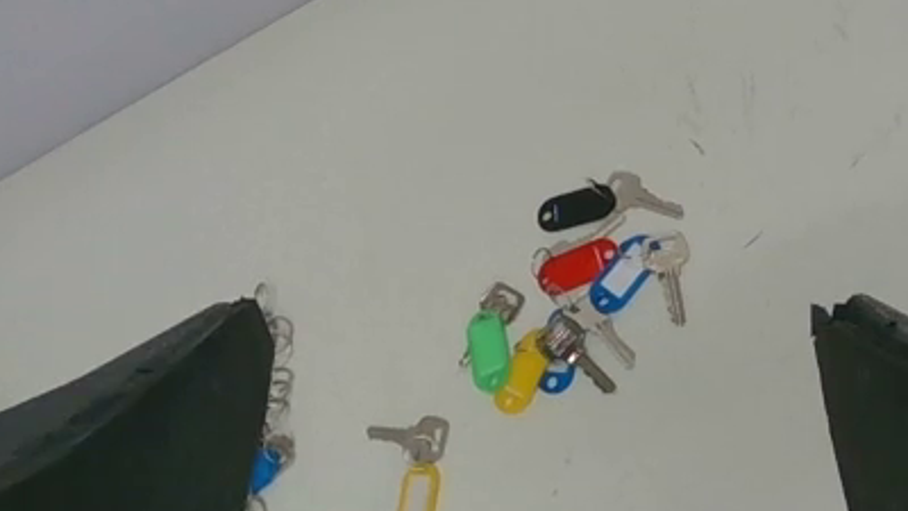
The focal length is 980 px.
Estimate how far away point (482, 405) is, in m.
0.524
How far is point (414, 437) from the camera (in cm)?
53.3
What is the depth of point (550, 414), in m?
0.504
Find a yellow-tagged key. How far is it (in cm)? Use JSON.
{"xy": [527, 359], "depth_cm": 52.0}
